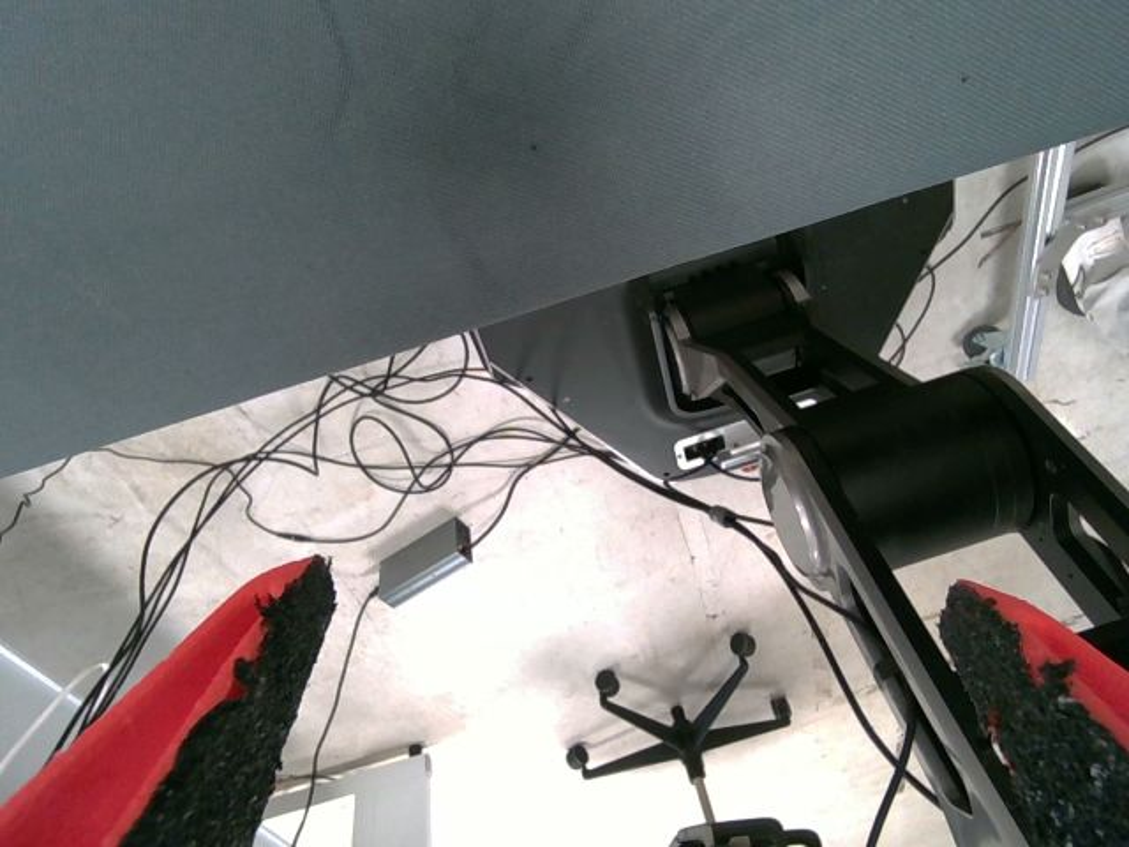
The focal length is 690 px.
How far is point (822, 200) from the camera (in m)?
0.182
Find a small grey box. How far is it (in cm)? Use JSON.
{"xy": [436, 554], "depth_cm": 141.5}
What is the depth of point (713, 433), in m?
0.987
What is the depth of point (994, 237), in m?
1.257
